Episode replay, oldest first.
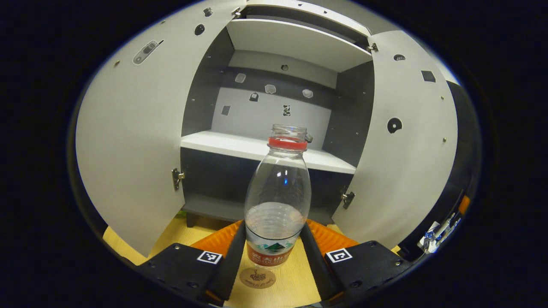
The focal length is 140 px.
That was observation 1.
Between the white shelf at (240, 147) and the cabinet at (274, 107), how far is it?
About 297 millimetres, straight-line.
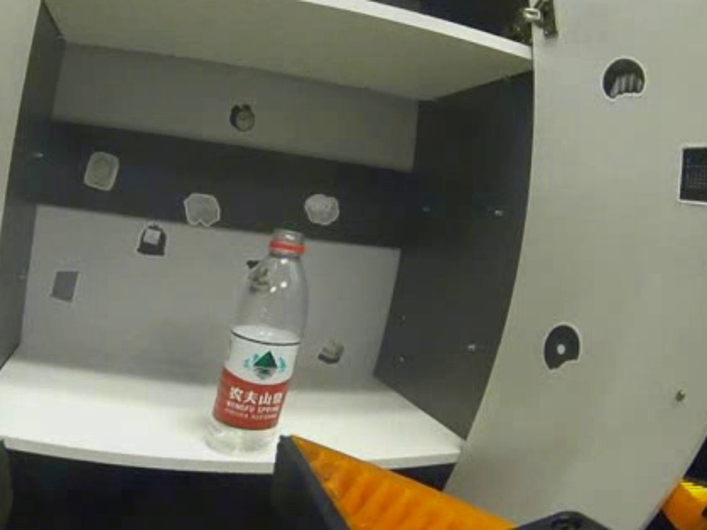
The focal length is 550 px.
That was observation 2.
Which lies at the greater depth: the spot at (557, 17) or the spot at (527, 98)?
Probably the spot at (527, 98).
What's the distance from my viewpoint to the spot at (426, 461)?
Close to 533 millimetres.
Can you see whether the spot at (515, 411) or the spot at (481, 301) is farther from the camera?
Probably the spot at (481, 301).
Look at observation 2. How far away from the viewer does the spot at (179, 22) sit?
Depth: 481 millimetres.
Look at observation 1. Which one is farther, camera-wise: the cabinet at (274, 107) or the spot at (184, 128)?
My answer is the cabinet at (274, 107).
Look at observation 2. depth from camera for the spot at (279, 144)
Roughly 689 millimetres.
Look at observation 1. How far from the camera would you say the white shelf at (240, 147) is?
328 millimetres, roughly.
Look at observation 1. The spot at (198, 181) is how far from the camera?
I'd say 416 millimetres.
